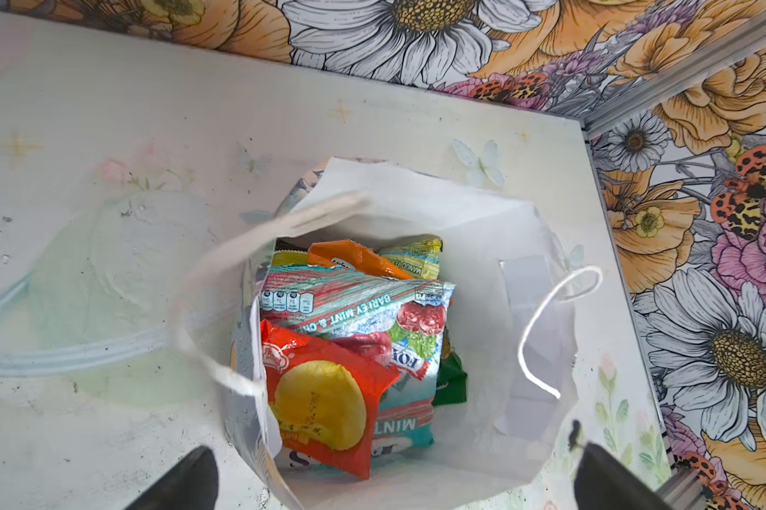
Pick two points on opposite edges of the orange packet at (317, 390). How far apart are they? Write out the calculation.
Actual span ~ 7.3 cm
Opposite edges: (298, 451), (333, 343)
Apparent span = sqrt((333 - 298)**2 + (451 - 343)**2) = 114 px
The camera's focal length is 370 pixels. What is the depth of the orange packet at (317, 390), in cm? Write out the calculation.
Depth = focal length * actual span / apparent span = 370 * 7.3 / 114 = 23.7 cm
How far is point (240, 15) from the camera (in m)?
0.40
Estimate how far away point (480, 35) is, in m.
0.51
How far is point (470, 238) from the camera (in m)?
0.29
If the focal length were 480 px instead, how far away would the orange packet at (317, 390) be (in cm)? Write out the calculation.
Depth = focal length * actual span / apparent span = 480 * 7.3 / 114 = 30.7 cm
